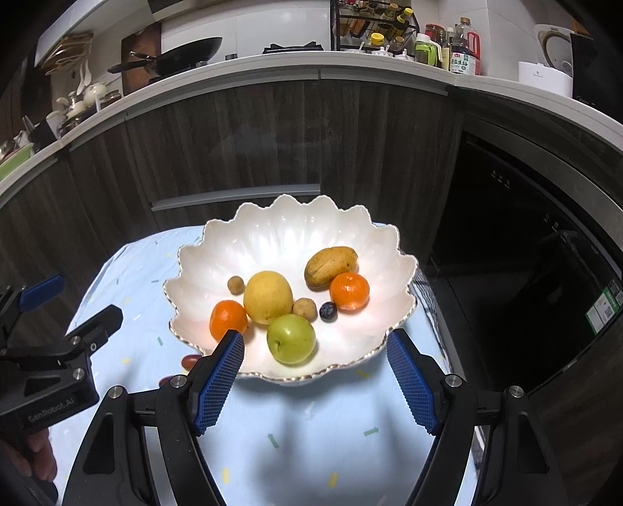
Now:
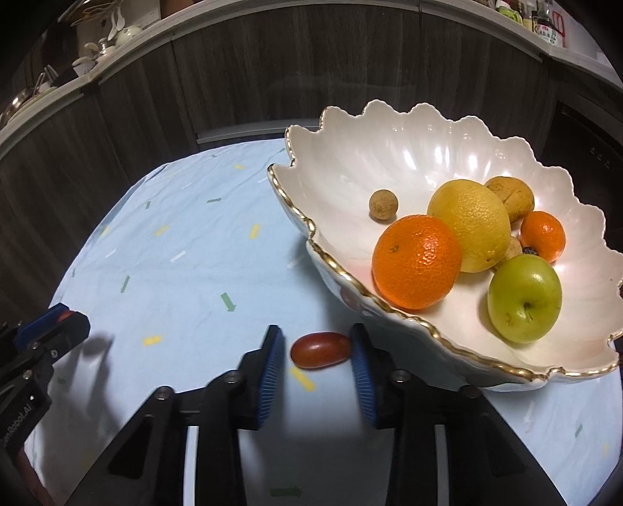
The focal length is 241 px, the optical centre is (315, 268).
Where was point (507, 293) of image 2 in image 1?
[270, 336]
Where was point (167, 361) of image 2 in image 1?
[133, 369]
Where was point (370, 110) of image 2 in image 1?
[240, 213]
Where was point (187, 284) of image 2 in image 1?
[142, 332]
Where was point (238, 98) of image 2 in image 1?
[178, 175]
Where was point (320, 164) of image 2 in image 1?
[199, 266]
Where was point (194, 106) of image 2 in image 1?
[146, 180]
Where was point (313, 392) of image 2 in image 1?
hidden
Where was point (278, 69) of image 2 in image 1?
[207, 150]
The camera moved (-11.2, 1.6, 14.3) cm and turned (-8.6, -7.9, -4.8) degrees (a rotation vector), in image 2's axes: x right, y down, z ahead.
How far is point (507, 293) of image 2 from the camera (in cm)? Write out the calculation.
Match in image 1: (270, 336)
Lens distortion: too large to triangulate
Depth ≈ 9.1 cm
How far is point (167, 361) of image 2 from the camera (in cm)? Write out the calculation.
Match in image 1: (133, 369)
Lens distortion: too large to triangulate
Depth ≈ 11.8 cm
